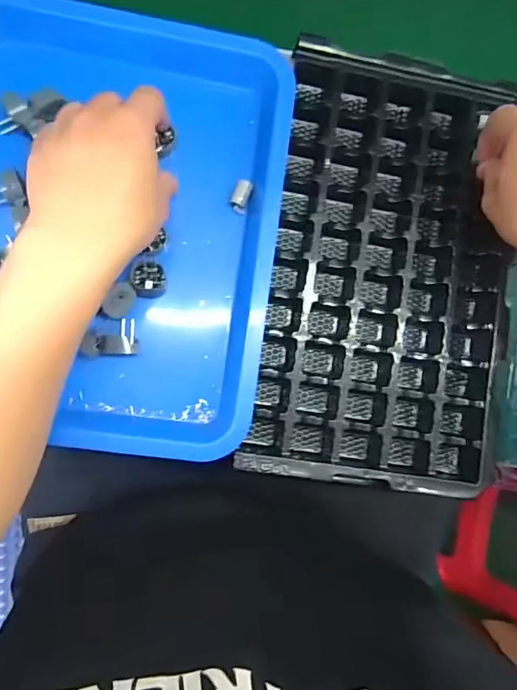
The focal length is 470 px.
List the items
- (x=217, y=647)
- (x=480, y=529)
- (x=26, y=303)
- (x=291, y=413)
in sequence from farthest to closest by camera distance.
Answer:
(x=480, y=529) → (x=291, y=413) → (x=217, y=647) → (x=26, y=303)

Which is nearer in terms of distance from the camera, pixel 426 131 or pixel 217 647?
pixel 217 647

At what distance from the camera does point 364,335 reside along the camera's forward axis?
0.406 metres

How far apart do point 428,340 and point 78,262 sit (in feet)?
0.930

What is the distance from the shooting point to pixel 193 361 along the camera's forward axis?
382 millimetres

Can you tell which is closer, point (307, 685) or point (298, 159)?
point (307, 685)

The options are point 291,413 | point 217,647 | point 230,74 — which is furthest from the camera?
point 230,74

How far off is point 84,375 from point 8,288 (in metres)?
0.120

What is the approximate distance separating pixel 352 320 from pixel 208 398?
131 millimetres

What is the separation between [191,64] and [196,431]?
0.321 metres

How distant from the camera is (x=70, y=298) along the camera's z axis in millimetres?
267

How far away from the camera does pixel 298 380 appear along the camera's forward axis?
0.368m

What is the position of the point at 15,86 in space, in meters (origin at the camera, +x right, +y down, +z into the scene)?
(-0.194, -0.207, 0.368)

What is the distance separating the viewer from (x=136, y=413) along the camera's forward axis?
37.5 cm

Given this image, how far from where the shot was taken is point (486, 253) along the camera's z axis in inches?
15.64

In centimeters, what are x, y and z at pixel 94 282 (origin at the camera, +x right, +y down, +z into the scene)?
(-9.8, -3.7, 27.7)

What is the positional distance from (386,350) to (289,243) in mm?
120

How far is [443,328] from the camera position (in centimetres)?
38.9

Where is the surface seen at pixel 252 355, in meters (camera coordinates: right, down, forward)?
(-0.004, 0.008, 0.360)

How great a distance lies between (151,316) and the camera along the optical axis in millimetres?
376

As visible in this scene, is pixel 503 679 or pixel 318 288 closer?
pixel 503 679

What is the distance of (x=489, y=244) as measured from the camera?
15.53 inches

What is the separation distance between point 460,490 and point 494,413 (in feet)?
0.222
